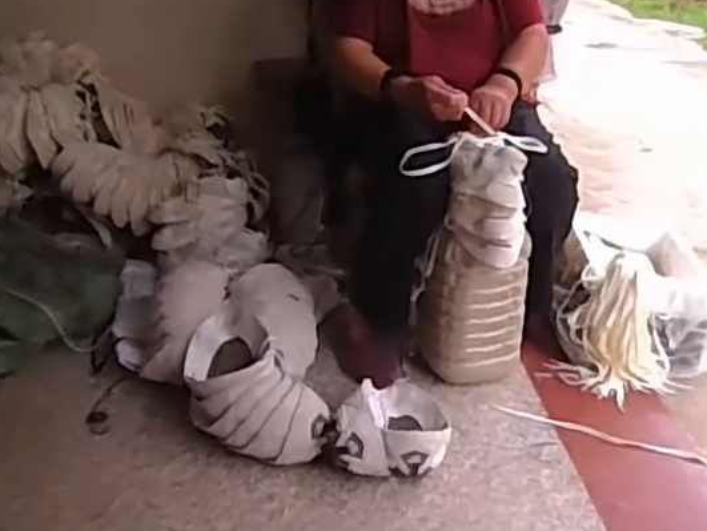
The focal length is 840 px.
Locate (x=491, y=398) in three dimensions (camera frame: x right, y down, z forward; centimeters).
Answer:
(25.6, 24.6, 153.7)

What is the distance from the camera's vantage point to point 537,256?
150.8 cm

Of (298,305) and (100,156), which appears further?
(100,156)

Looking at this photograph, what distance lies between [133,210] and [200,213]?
14.4cm

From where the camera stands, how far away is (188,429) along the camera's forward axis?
1440mm

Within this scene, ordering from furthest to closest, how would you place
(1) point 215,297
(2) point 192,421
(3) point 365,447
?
(1) point 215,297 → (2) point 192,421 → (3) point 365,447

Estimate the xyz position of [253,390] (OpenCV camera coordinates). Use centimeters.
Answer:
(-15.8, 20.0, 134.4)

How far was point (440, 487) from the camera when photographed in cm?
132.1

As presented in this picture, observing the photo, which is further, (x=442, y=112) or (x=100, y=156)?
(x=100, y=156)

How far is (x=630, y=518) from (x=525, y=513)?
0.524ft

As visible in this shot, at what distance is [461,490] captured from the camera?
1310mm

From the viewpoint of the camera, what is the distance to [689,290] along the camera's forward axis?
157.6 cm

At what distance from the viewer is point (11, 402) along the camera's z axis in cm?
151.0

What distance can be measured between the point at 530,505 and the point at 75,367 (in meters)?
0.888

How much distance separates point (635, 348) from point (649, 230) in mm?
929

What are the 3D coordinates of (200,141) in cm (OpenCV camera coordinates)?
(-35.8, -29.0, 198.3)

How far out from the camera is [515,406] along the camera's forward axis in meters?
1.514

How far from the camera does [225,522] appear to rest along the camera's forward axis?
125.5 cm

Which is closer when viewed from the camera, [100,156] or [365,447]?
[365,447]

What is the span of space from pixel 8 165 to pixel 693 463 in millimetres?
1419

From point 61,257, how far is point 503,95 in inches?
36.19

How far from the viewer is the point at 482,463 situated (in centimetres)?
136.8

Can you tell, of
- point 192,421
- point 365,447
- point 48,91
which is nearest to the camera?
point 365,447
